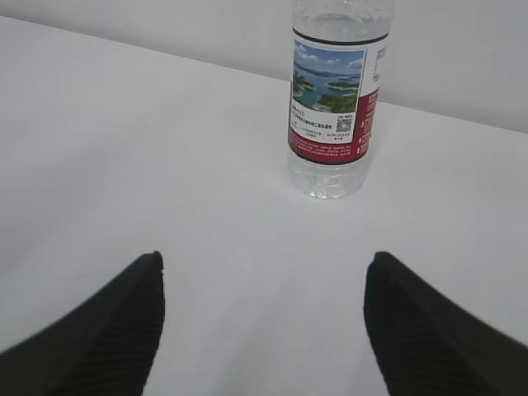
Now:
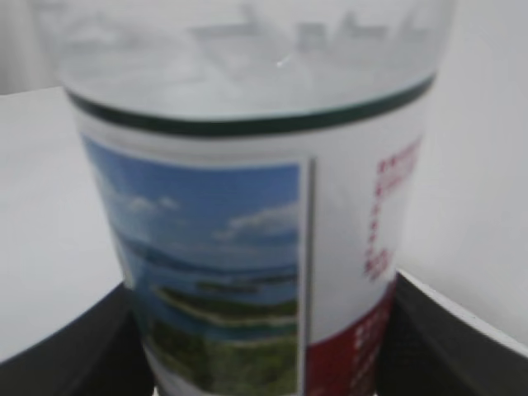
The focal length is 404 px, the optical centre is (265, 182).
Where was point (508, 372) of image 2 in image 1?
on the gripper
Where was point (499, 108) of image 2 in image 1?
out of view
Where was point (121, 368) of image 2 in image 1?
on the gripper
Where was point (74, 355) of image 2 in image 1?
on the gripper
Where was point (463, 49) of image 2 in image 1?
out of view
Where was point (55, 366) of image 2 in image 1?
on the gripper
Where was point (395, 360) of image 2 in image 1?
on the gripper
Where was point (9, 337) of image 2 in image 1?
out of view
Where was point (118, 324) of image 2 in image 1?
on the gripper
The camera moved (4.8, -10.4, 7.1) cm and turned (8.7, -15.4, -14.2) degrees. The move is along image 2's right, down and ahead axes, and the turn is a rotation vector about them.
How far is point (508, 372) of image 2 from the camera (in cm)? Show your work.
Same point in image 1: it moves with the camera, so can't triangulate
Depth ≈ 6.4 cm
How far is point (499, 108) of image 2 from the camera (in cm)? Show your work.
Same point in image 1: out of view, so can't triangulate
Depth ≈ 29.8 cm
